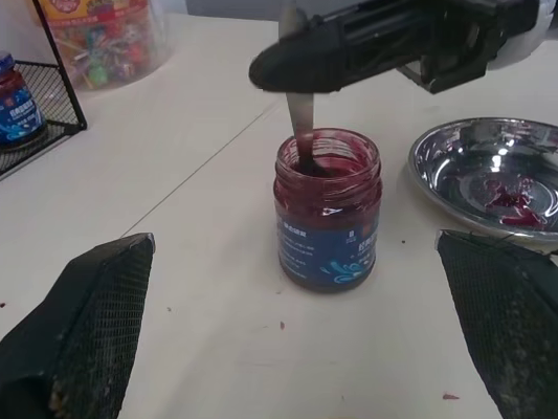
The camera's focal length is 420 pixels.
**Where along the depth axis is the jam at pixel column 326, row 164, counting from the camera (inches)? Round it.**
9in.

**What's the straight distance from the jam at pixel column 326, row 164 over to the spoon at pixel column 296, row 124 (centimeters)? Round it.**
3cm.

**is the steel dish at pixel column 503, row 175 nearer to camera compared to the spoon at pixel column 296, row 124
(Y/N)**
N.

